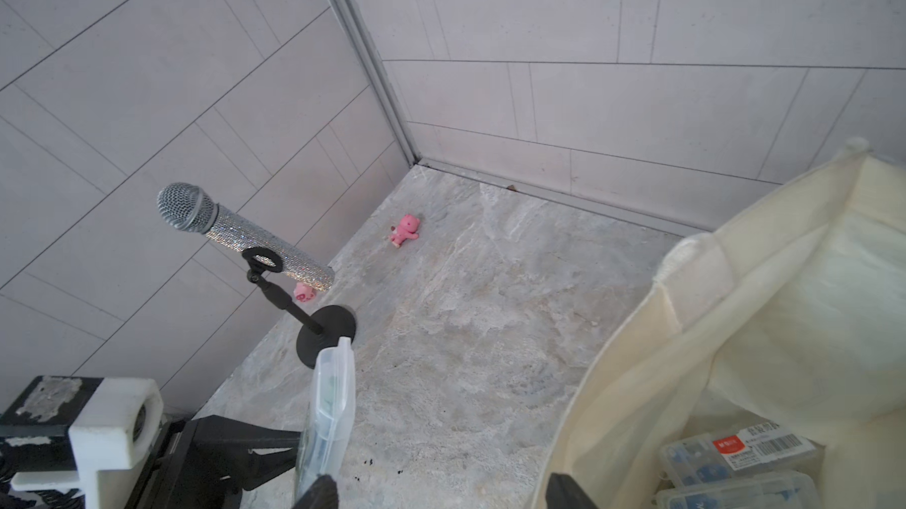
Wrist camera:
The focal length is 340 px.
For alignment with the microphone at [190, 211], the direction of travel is left.
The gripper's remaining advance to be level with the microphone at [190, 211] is 12.1in.
